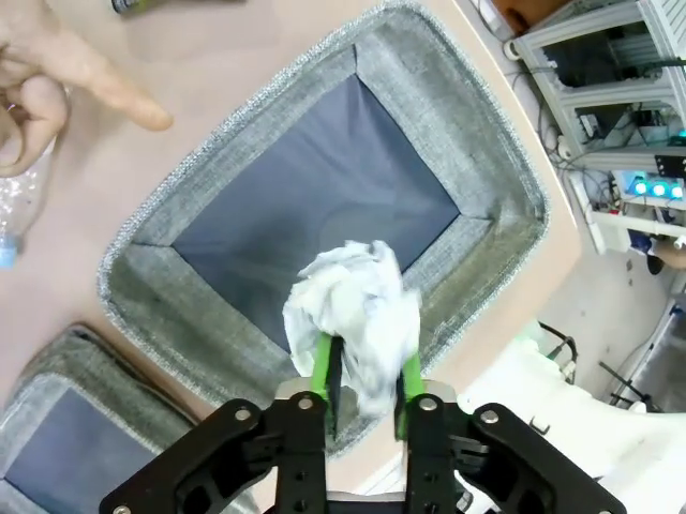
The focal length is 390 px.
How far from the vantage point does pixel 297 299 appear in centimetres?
14.7

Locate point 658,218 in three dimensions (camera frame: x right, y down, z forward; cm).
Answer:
(149.1, -20.4, 142.7)

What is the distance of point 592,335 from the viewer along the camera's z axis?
69.29 inches

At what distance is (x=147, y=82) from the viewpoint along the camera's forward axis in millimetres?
248

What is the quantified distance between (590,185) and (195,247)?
185.1 centimetres

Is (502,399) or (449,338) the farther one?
(502,399)

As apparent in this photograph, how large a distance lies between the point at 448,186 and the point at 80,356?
0.335 meters

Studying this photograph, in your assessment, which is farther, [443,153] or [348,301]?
[443,153]

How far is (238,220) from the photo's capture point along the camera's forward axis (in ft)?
0.941

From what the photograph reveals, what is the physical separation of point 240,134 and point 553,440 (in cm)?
50.4

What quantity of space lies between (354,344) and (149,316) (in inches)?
6.38

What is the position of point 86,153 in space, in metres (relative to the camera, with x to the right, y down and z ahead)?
(-0.199, -0.082, 0.243)

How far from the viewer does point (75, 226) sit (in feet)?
0.823

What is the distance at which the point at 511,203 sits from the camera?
328mm

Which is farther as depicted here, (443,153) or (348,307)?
(443,153)

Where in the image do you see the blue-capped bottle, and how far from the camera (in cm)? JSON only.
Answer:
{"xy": [17, 205], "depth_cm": 22.3}

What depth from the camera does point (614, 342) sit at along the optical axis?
186.8cm

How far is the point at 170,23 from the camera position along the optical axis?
24.1cm

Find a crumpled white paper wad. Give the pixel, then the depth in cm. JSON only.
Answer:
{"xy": [347, 300], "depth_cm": 13.4}
